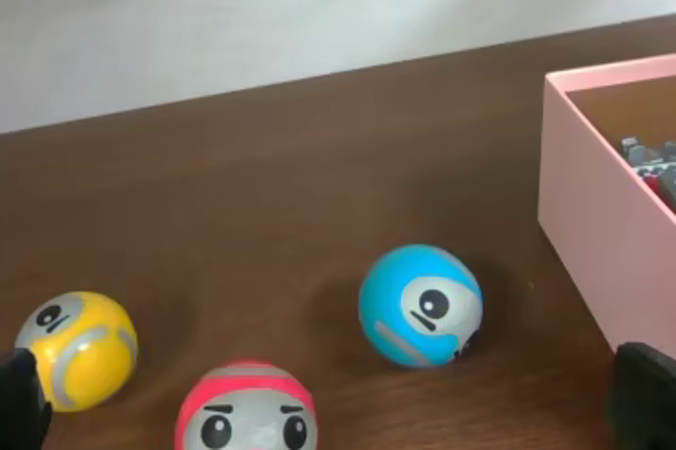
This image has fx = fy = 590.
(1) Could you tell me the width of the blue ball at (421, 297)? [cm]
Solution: 5.6
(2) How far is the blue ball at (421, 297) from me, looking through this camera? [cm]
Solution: 26.3
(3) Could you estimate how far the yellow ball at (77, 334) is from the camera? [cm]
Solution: 27.6
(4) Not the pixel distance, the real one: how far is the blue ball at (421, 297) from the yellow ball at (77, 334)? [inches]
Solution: 6.3
